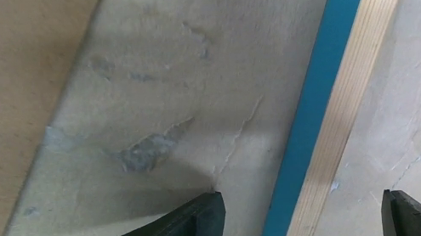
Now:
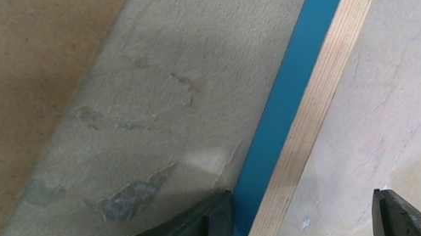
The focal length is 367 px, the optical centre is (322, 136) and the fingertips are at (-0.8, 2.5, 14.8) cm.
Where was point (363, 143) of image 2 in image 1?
[401, 105]
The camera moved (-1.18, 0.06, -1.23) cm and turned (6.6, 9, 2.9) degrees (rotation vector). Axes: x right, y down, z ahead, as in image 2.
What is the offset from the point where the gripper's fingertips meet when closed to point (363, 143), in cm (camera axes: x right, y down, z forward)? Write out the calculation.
Match in image 1: (401, 105)
Lens distortion: small
Without the rotation = (401, 105) rotated by (-6.6, -9, -2.9) degrees = (341, 145)
Shift in x = 341 - 363 = -22 px
Pixels from centre = 341 - 322 = 19 px
Depth = (focal length * move right - pixels from centre * move ahead) / shift = (367 * (-1.18) - 19 * (-1.23)) / (-22) = (-433.06 - (-23.37)) / (-22) = -409.69 / (-22) = 18.6 cm
Right of the camera = (x - centre x) * depth / focal length = (363 - 322) * 18.6 / 367 = 2.1 cm
Down from the camera = (y - centre y) * depth / focal length = (143 - 136) * 18.6 / 367 = 0.4 cm
From the fingertips = (right, down, depth) - fingertips = (2.1, 0.4, 18.6) - (-0.8, 2.5, 14.8) = (2.9, -2.1, 3.8) cm
Would the fingertips close on that exact spot? no
